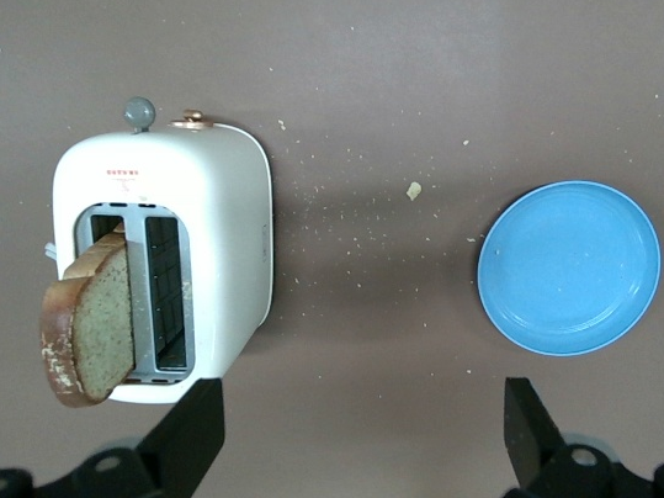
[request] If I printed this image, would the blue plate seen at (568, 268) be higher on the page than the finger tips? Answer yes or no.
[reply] Yes.
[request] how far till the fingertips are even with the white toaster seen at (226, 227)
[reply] 22.2 centimeters in the pointing direction.
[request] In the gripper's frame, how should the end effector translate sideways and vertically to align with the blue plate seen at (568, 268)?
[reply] Go 20.3 centimeters to the right and 3.8 centimeters down.
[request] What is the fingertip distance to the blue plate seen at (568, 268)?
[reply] About 42.0 centimeters.
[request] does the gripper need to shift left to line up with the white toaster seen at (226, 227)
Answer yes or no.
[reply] Yes.
